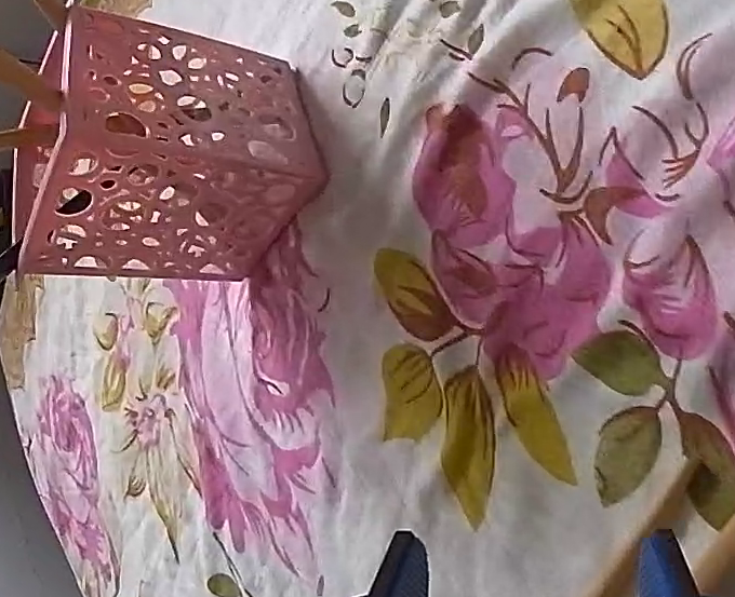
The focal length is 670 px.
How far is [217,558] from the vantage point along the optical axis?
0.293 m

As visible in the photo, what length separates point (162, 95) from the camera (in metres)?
0.211

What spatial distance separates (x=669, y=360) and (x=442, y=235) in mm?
80

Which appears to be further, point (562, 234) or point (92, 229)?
point (92, 229)

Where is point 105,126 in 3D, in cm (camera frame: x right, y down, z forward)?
(-8.2, -5.3, 18.8)

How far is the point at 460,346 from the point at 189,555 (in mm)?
212

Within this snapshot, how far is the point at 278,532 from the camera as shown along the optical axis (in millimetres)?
255

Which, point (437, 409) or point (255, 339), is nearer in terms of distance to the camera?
point (437, 409)

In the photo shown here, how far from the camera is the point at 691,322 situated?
13.4 centimetres

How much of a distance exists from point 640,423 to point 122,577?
375 millimetres

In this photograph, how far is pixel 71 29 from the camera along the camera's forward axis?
19.7 centimetres

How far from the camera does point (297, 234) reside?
252mm

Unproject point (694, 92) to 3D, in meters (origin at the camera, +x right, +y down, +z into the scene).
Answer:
(0.073, -0.051, 0.137)

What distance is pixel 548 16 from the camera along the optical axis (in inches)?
6.73

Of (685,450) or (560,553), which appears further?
(560,553)

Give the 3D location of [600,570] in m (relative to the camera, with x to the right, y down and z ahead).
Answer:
(0.056, 0.067, 0.147)

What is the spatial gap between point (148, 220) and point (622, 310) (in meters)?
0.160

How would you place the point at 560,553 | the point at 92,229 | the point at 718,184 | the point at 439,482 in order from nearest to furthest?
the point at 718,184 < the point at 560,553 < the point at 439,482 < the point at 92,229

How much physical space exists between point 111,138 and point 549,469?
0.158 metres

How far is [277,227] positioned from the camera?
257 mm

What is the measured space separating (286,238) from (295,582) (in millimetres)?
133

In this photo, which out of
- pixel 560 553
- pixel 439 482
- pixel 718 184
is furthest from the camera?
pixel 439 482

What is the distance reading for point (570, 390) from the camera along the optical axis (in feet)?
0.521
